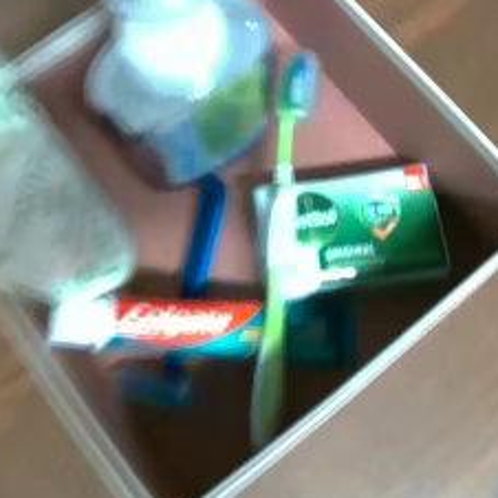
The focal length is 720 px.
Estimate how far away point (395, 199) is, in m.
0.353
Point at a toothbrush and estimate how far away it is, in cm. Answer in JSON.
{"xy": [298, 93], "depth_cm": 35.0}
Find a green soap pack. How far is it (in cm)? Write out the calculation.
Location: (366, 212)
Edge pixels: (298, 240), (440, 217)
Span in pixels = sqrt((440 - 298)^2 + (240 - 217)^2) = 144 px
Physical span ≈ 7.0 cm
Distance from the camera = focal length * physical span / span in pixels = 720 * 7.0 / 144 = 35.0 cm
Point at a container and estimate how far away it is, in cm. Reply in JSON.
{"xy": [177, 463], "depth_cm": 34.5}
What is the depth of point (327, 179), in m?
0.358
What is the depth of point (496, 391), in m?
0.351
